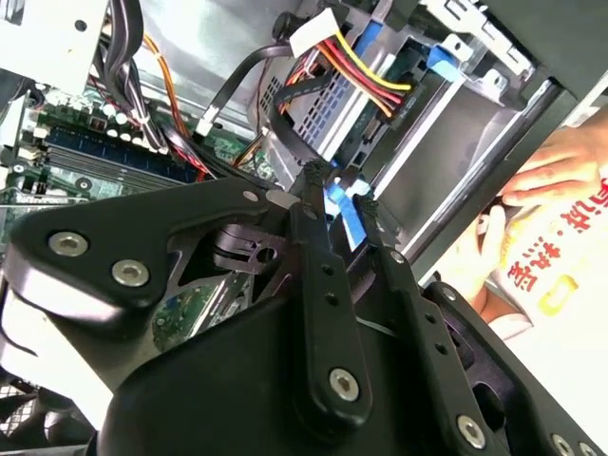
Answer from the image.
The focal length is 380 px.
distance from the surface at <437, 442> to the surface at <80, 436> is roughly 33.3 cm
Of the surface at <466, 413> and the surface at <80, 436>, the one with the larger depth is the surface at <80, 436>.
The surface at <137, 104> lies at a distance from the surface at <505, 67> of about 19.8 cm.
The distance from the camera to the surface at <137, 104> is 21.2 cm.
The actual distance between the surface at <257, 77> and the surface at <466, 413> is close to 29.1 cm.
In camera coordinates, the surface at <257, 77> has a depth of 30.5 cm.
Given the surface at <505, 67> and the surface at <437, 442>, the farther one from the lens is the surface at <505, 67>.
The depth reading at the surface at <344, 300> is 8.4 cm.
